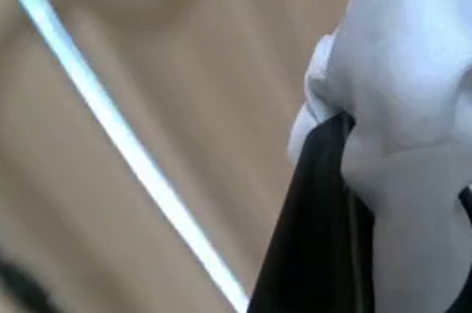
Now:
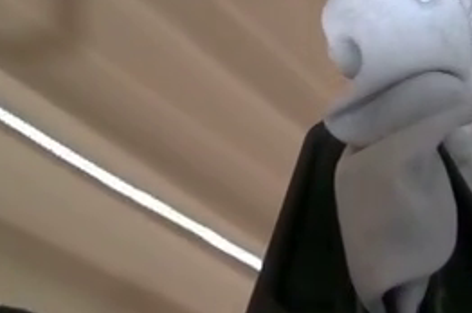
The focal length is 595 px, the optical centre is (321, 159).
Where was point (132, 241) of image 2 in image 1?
[135, 233]
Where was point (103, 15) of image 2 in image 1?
[210, 15]
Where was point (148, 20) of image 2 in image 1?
[246, 35]
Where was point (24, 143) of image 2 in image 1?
[85, 103]
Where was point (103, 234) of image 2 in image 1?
[111, 216]
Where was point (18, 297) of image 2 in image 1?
[6, 247]
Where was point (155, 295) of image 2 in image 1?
[130, 292]
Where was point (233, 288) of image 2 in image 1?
out of view
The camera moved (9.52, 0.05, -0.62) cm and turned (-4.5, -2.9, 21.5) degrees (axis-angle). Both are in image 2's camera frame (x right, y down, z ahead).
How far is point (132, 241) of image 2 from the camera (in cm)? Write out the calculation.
Match in image 1: (135, 233)
Lens distortion: small
With the camera's turn undone = (135, 233) rotated by (4.5, 2.9, -21.5) degrees = (199, 242)
Shift in x = 199 - 132 = 67 px
Pixels from centre = 199 - 321 = -122 px
Depth = (focal length * move right - pixels from centre * move ahead) / shift = (595 * 9.52 - (-122) * (-0.62)) / 67 = (5664.4 - 75.64) / 67 = 5588.76 / 67 = 83.4 cm
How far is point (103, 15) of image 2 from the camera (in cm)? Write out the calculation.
Match in image 1: (210, 15)
Lens distortion: small
With the camera's turn undone = (210, 15) rotated by (4.5, 2.9, -21.5) degrees = (184, 13)
Shift in x = 184 - 103 = 81 px
Pixels from centre = 184 - 321 = -137 px
Depth = (focal length * move right - pixels from centre * move ahead) / shift = (595 * 9.52 - (-137) * (-0.62)) / 81 = (5664.4 - 84.94) / 81 = 5579.46 / 81 = 68.9 cm
